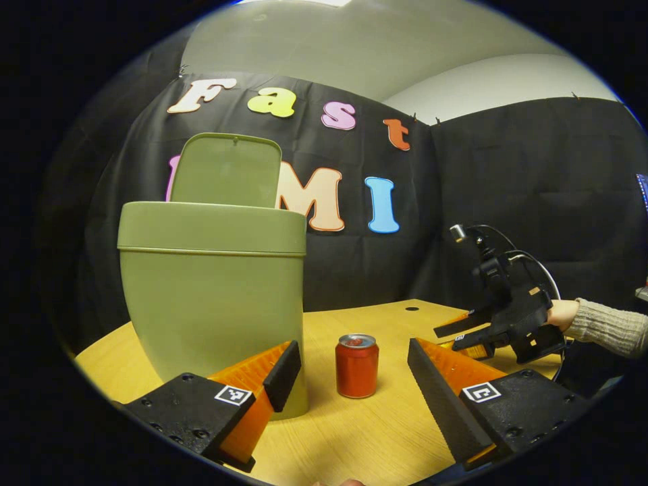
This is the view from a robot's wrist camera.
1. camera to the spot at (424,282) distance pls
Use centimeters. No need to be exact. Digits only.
94
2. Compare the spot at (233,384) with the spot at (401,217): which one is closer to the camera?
spot at (233,384)
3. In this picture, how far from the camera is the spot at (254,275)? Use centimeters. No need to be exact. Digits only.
15
